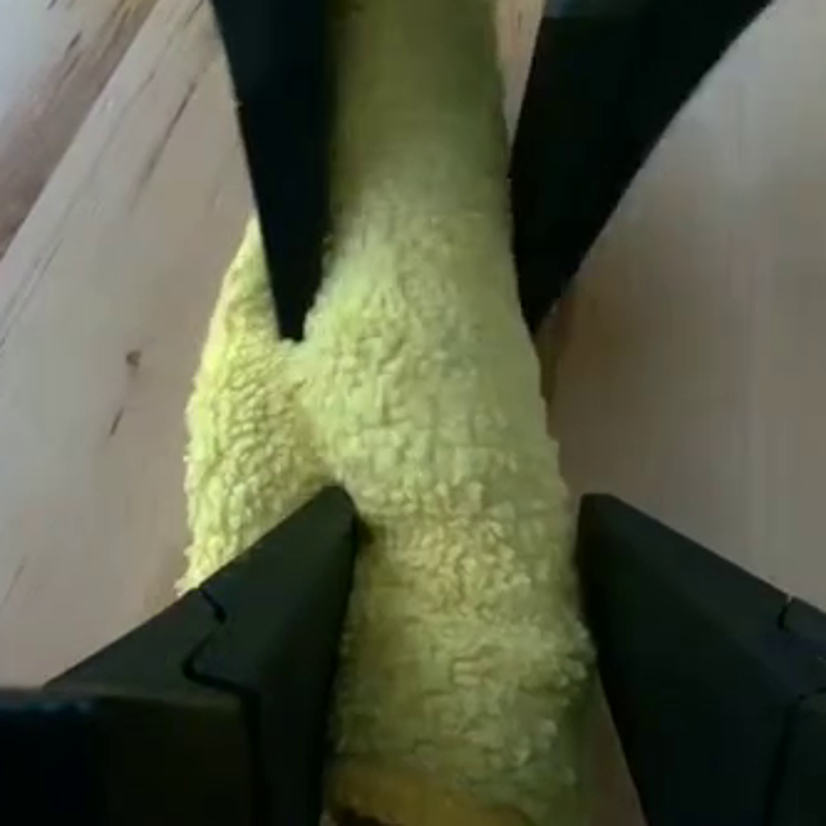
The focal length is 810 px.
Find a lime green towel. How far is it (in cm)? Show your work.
Location: (393, 408)
Edges: (189, 414), (536, 372)
Apparent span = sqrt((536 - 189)**2 + (414 - 372)**2) = 350 px
Real span ~ 4.8 cm
Depth = focal length * real span / apparent span = 810 * 4.8 / 350 = 11.1 cm
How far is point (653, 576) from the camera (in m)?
0.082
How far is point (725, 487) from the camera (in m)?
0.110
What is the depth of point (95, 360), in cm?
11.8
